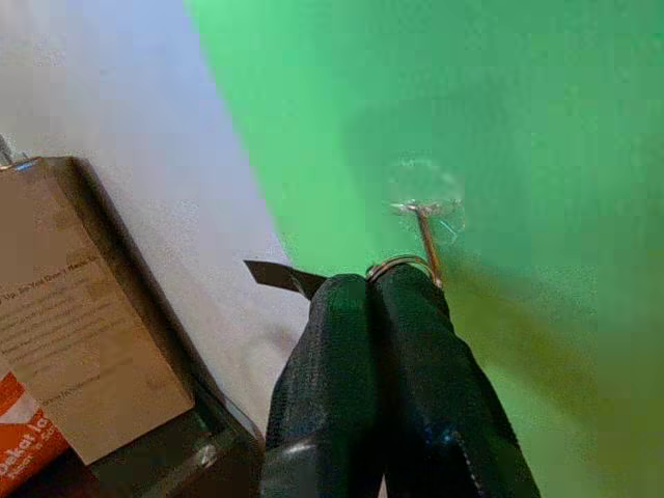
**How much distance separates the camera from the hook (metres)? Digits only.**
0.116

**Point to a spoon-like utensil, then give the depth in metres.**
Not in view.

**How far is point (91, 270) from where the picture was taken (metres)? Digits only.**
0.545

